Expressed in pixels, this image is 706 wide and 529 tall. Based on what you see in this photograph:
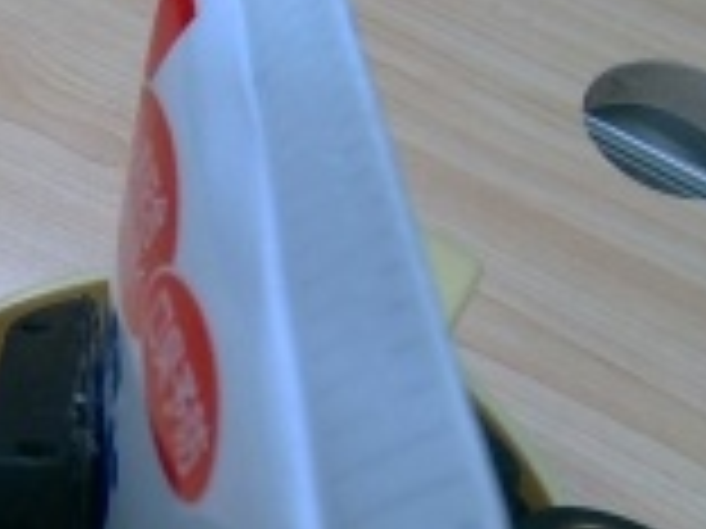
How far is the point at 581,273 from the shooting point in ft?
0.847

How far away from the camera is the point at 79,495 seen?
77 millimetres

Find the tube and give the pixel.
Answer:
(296, 373)

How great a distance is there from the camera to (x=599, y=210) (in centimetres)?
27.2

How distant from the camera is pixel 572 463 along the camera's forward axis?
0.227 m

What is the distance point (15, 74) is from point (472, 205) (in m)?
0.126

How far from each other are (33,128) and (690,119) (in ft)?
0.592

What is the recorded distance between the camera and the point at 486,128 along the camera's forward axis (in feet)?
0.922

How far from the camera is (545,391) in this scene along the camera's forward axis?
0.236 metres

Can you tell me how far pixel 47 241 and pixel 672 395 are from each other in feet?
0.488

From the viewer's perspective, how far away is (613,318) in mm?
252

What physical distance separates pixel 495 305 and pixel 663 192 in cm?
6.2

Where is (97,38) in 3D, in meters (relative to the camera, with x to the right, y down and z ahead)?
(-0.072, -0.064, 0.276)

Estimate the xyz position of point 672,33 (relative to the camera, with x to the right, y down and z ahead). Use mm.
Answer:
(88, -65, 316)

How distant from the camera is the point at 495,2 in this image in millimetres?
312
